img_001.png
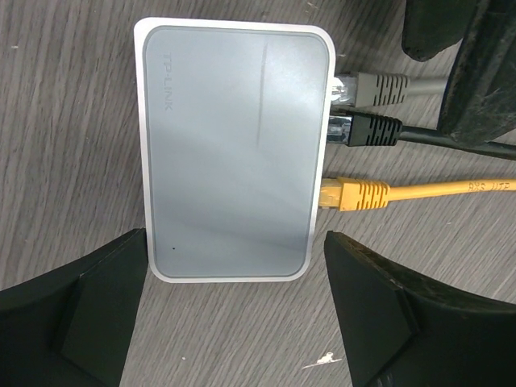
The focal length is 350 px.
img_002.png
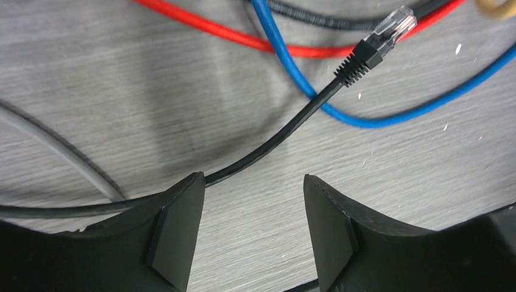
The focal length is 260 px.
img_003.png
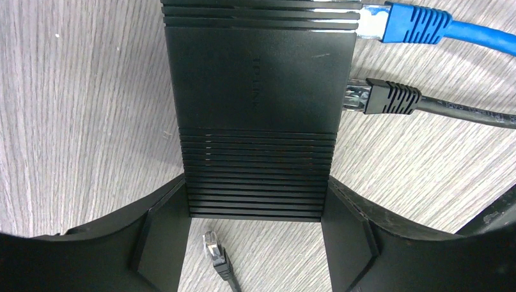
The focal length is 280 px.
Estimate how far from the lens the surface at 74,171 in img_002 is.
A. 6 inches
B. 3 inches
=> A
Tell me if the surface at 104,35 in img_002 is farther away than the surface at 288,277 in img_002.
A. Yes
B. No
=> B
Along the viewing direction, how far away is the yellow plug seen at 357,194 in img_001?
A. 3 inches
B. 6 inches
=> B
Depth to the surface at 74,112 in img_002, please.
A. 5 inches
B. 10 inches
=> A
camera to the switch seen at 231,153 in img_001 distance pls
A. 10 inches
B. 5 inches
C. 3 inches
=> B
